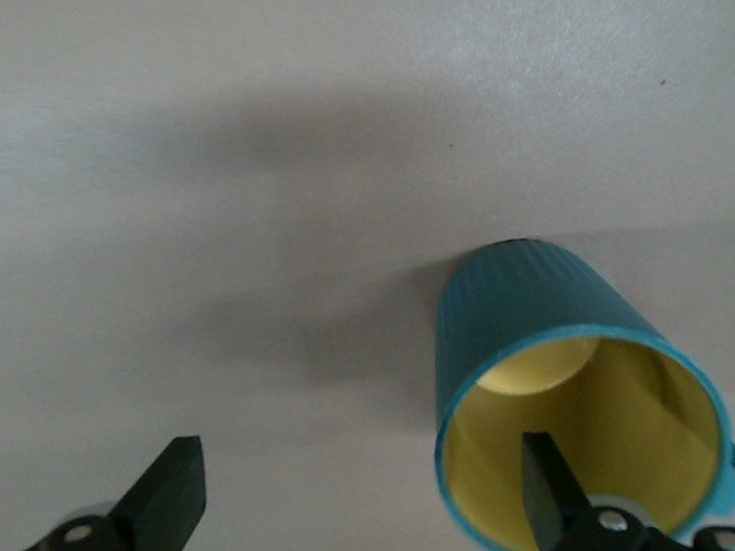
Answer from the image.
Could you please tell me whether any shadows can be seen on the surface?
Yes, there are.
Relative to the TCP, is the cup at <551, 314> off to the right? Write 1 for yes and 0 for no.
1
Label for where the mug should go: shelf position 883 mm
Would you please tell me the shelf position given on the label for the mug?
The label gives the shelf position as 883 mm.
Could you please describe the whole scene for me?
A mug, blue outside and yellow inside, sits on a plain, pale grey surface, seen from above. Two black gripper fingers reach in from the bottom edge, one of them overlapping the mug's opening. Soft shadows fall across the surface to the left of the mug.
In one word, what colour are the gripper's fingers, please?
Black
